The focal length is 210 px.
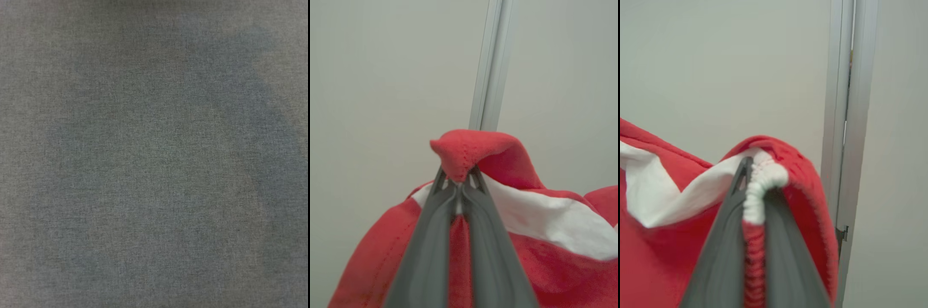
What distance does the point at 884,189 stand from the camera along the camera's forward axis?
0.354 metres

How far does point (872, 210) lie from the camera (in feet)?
1.196

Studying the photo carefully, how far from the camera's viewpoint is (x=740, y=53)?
44.3 cm

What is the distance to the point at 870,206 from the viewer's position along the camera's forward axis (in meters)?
0.364

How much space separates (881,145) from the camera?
1.095 feet

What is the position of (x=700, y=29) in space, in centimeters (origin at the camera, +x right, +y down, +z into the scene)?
(-16.7, -28.4, 45.8)

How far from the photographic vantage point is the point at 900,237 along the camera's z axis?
374 mm

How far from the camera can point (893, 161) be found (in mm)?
339

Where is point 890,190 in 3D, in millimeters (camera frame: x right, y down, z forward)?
(188, 59, 353)

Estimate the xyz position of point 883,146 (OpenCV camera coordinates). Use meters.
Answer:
(0.168, -0.012, 0.333)

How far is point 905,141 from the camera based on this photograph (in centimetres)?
32.9

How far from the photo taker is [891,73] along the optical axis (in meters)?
0.309
